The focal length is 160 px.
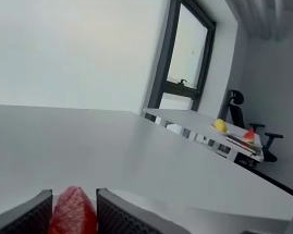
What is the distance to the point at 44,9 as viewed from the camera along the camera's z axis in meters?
0.579

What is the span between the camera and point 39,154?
0.224 m

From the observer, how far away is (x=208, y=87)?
2.038 metres

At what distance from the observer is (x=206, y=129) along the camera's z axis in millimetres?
864

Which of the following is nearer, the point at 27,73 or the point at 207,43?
the point at 27,73

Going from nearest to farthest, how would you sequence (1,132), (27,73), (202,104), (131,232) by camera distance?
(131,232)
(1,132)
(27,73)
(202,104)

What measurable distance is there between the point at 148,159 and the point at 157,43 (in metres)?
1.183

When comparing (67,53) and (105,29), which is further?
(105,29)

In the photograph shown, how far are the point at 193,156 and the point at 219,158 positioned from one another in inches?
4.02

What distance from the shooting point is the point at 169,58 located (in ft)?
4.404

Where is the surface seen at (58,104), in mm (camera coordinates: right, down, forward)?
(-476, -66, 814)

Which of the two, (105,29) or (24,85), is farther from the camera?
(105,29)

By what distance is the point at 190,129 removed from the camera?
0.800 meters

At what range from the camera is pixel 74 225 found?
0.079 meters

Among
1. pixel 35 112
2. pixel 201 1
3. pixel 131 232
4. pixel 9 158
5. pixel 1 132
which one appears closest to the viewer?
pixel 131 232

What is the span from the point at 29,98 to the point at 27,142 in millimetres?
580

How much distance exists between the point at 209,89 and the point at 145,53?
43.26 inches

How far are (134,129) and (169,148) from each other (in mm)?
118

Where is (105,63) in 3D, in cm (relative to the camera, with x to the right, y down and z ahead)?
(-24.1, -33.4, 97.8)

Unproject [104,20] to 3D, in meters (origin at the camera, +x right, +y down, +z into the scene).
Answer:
(-0.212, -0.573, 0.866)

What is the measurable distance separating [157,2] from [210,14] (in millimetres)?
835

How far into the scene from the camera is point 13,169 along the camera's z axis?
16.8cm

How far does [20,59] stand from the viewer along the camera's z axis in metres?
0.569
